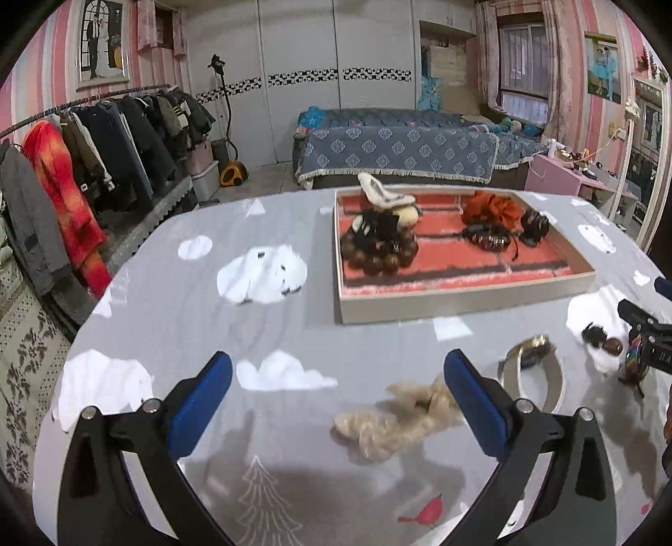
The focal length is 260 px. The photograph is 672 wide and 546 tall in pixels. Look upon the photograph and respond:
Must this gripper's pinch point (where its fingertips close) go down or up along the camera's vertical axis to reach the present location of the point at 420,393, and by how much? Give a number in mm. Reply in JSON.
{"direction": "down", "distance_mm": 34}

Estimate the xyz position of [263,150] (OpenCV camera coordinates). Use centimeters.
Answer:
(-97.6, -169.2, 310.3)

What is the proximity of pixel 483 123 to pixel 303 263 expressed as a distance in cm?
329.1

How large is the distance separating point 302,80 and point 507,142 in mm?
2556

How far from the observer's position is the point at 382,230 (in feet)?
1.007

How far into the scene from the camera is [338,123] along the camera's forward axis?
2396mm

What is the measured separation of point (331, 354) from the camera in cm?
21.1

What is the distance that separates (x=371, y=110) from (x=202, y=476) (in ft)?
11.436

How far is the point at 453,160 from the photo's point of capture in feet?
4.724

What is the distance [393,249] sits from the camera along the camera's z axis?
28.8 cm

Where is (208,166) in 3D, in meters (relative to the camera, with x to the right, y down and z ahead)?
(-1.454, -1.237, 2.500)

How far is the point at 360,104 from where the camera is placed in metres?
2.845

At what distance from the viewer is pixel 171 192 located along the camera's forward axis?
1768 mm

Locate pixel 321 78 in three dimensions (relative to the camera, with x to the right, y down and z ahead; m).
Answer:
(-0.183, -2.502, 2.578)

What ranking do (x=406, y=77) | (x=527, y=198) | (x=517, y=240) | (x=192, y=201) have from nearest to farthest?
(x=517, y=240) < (x=527, y=198) < (x=192, y=201) < (x=406, y=77)

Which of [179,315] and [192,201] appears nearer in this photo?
[179,315]

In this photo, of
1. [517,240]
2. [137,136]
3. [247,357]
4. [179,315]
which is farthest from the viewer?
[137,136]

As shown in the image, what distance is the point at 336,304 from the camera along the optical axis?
0.256m

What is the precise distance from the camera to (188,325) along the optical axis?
0.783ft

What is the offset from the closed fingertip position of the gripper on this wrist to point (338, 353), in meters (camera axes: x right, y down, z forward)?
(0.002, 0.031, 0.080)

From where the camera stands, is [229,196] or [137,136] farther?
[229,196]

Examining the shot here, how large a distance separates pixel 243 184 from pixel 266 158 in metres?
0.633

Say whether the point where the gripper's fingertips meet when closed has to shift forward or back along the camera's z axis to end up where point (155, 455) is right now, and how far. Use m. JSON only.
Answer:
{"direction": "back", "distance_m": 0.089}

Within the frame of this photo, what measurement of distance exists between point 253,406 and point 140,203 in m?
1.678

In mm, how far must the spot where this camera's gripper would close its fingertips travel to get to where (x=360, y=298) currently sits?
86

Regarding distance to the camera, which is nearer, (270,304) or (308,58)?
(270,304)

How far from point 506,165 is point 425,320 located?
1884 mm
